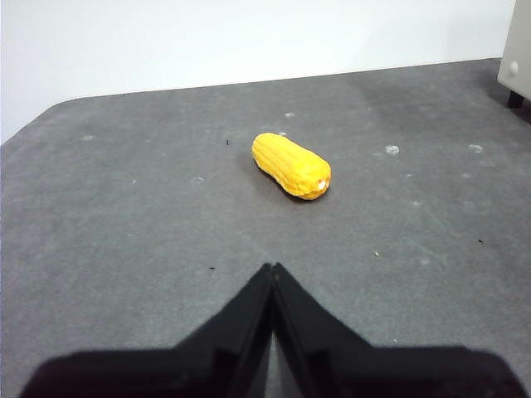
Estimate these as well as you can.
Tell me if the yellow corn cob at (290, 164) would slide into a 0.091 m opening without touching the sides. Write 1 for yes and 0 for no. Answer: 1
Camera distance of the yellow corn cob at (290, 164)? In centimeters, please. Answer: 36 cm
